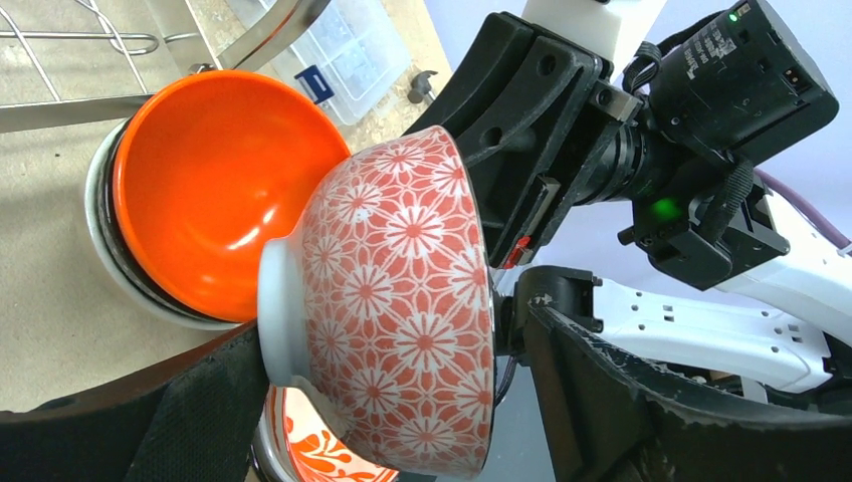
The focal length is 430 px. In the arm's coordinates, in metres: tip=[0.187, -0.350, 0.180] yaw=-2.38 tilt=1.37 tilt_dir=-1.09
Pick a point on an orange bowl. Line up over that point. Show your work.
Orange bowl: pixel (232, 148)
Where the gripper would land: (170, 357)
Offset right in the picture ≈ -0.028 m, ignoring height (the point only appears right of the landing spot because of the viewpoint)
Offset up in the picture ≈ 0.093 m
Picture right, in the arm's axes = (cos(yaw), sin(yaw)) = (cos(-2.38), sin(-2.38)) = (-0.724, -0.690)
Picture up, in the arm's axes = (-sin(yaw), cos(yaw)) = (0.690, -0.724)
Move = offset right × picture right + offset up × picture up = -0.028 × (-0.724, -0.690) + 0.093 × (0.690, -0.724) = (0.084, -0.048) m
Target = tip + move = (0.187, -0.350) + (0.084, -0.048) = (0.271, -0.398) m
Distance to move = √(0.084² + (-0.048)²) = 0.097 m
Lined up already (within 0.02 m)? 0.097 ≥ 0.02, so no
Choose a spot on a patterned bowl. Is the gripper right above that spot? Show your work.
Patterned bowl: pixel (377, 310)
Where the gripper would land: (170, 357)
Offset right in the picture ≈ -0.044 m, ignoring height (the point only appears right of the landing spot because of the viewpoint)
Offset up in the picture ≈ -0.010 m, ignoring height (the point only appears above the landing spot because of the viewpoint)
Picture right, in the arm's axes = (cos(yaw), sin(yaw)) = (cos(-2.38), sin(-2.38)) = (-0.724, -0.690)
Picture up, in the arm's axes = (-sin(yaw), cos(yaw)) = (0.690, -0.724)
Move = offset right × picture right + offset up × picture up = -0.044 × (-0.724, -0.690) + (-0.010) × (0.690, -0.724) = (0.025, 0.038) m
Target = tip + move = (0.187, -0.350) + (0.025, 0.038) = (0.212, -0.312) m
Distance to move = √(0.025² + 0.038²) = 0.045 m
Lined up (within 0.02 m)? 0.045 ≥ 0.02, so no
